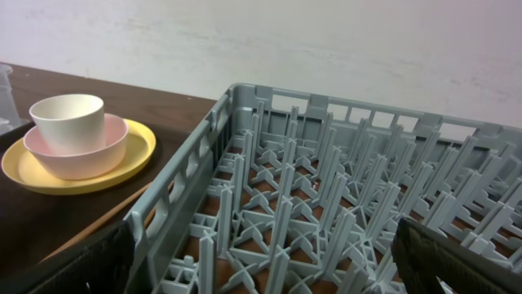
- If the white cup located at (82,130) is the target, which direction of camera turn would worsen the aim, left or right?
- Right.
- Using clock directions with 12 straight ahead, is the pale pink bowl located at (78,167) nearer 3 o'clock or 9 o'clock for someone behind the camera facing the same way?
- 9 o'clock.
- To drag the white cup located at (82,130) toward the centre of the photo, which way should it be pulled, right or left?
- Right.
